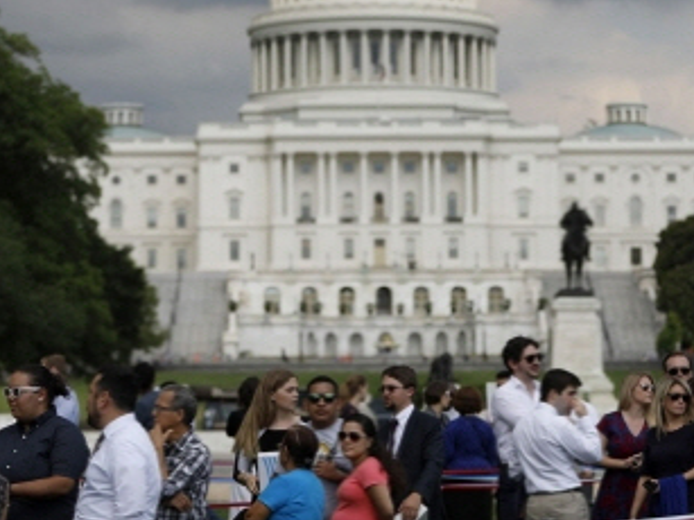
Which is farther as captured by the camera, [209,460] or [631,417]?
[631,417]

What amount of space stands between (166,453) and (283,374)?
1233 mm

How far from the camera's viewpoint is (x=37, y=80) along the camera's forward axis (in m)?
62.1

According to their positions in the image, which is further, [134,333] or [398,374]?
[134,333]

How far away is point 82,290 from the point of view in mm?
62254

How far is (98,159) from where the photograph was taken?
6728 centimetres

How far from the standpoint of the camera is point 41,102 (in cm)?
6125

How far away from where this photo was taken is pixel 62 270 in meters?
60.6

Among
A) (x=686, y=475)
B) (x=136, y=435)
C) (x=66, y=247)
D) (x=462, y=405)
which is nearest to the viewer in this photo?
(x=136, y=435)

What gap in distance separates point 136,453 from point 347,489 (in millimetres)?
1300

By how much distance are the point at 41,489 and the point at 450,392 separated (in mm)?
8516

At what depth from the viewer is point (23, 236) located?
6128 cm

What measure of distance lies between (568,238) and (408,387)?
3619 cm

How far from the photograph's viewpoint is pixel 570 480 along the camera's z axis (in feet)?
50.6

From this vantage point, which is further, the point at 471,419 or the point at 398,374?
the point at 471,419

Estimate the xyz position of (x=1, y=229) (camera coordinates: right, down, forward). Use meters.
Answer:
(-7.82, -0.69, 56.68)

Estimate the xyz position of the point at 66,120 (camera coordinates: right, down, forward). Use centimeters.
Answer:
(-719, -356, 6420)

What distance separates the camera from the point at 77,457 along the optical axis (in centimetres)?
1275

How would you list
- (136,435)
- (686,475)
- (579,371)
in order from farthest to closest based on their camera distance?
(579,371) → (686,475) → (136,435)

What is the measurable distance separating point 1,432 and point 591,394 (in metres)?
36.6

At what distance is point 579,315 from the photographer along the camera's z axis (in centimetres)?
5307

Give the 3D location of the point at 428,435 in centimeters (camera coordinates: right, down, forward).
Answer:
(49, 106, 1518)

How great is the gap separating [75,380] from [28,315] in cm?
1301
